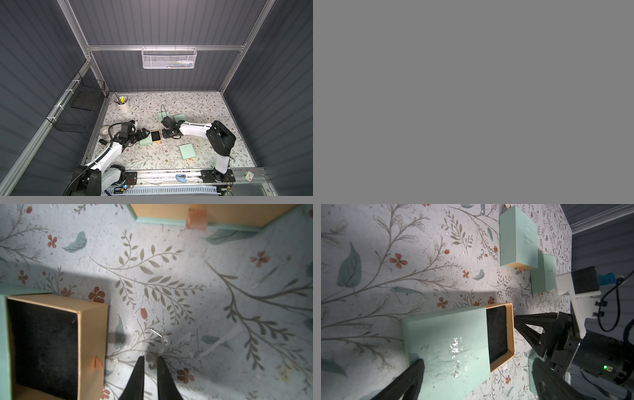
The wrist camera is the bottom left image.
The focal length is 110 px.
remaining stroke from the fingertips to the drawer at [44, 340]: 9 millimetres.
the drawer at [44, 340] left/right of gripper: Left.
